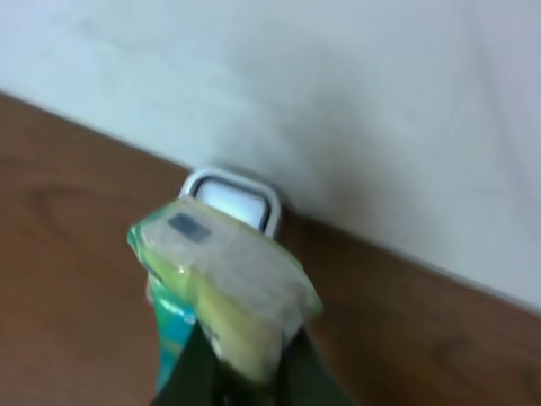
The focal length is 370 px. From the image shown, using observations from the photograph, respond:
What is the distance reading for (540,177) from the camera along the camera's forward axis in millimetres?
292

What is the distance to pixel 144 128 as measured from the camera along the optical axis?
15.22 inches

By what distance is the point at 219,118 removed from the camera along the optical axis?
34.2 cm

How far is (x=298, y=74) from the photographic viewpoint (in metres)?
0.279

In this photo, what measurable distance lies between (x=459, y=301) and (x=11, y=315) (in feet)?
1.511

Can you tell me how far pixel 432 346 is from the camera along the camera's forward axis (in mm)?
396

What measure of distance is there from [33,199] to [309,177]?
0.947 ft

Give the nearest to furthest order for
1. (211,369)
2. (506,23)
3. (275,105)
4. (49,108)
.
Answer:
(211,369), (506,23), (275,105), (49,108)

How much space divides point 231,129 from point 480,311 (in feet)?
1.124

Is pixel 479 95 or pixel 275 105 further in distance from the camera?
pixel 275 105

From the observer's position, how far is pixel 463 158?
29.7cm

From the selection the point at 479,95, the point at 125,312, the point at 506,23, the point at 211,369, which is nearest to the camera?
the point at 211,369

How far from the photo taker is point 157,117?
36.8cm

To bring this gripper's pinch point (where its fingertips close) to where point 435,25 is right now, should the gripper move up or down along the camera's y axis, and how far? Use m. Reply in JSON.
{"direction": "up", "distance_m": 0.141}

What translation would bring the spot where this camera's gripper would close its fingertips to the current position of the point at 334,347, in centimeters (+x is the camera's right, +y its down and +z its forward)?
(7.2, 10.9, 27.6)

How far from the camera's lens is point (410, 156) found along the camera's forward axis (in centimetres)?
31.1

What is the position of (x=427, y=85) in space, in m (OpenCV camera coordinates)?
(0.106, -0.080, 0.257)

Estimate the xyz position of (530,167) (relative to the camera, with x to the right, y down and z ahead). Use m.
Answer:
(0.191, -0.026, 0.287)

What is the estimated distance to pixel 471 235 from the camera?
14.64 inches

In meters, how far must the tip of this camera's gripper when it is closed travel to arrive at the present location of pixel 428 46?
0.222

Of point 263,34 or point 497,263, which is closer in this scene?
point 263,34

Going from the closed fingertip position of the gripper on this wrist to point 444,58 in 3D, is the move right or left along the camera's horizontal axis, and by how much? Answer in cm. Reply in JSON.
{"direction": "right", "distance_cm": 11.8}

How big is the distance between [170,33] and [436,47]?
0.191m

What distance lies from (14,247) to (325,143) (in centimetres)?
31.4

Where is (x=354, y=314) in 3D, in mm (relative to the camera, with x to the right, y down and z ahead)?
(87, 116, 392)

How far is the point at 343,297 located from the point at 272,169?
0.508 ft
